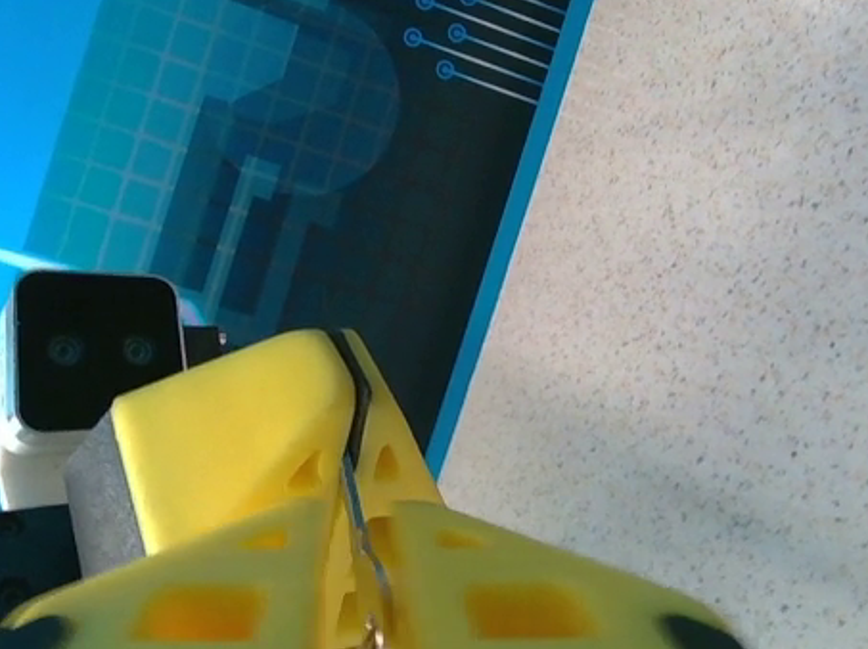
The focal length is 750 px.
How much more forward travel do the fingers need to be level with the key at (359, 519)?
0.008m
